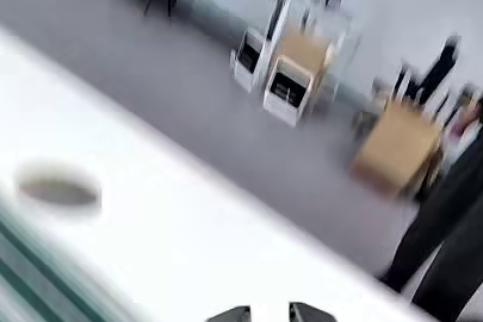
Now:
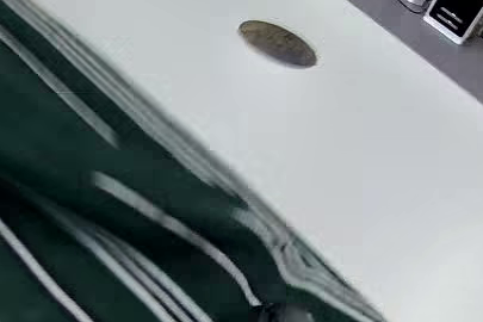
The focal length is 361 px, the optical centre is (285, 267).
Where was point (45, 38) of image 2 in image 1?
out of view
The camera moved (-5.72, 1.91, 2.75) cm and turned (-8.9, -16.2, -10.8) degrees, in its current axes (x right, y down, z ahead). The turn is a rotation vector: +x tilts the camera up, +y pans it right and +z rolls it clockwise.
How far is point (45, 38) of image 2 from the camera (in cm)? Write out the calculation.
In image 1: out of view, so can't triangulate
Depth by eye ≈ 18.4 cm
